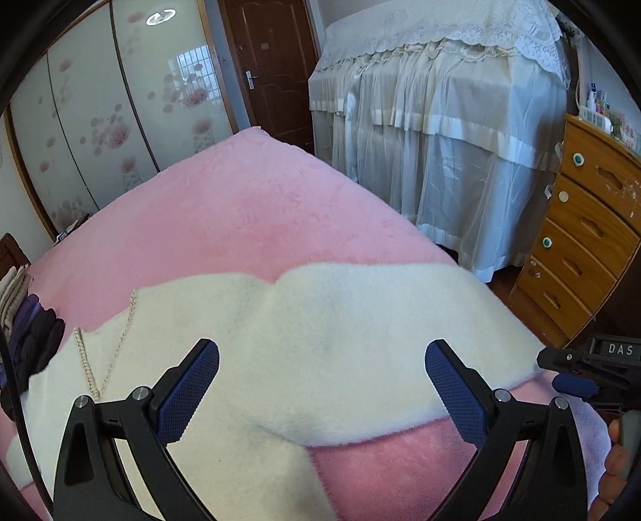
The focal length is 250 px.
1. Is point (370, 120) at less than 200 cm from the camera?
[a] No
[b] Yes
b
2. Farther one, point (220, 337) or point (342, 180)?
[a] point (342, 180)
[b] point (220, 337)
a
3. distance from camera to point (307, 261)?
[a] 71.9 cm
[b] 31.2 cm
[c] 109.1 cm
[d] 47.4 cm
b
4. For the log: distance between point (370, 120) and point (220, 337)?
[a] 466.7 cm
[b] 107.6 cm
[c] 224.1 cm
b
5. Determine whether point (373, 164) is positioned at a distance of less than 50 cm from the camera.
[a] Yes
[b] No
b
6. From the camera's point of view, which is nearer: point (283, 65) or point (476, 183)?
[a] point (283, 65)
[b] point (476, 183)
b
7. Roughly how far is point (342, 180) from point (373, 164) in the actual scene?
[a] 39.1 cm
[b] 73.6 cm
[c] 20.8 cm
b
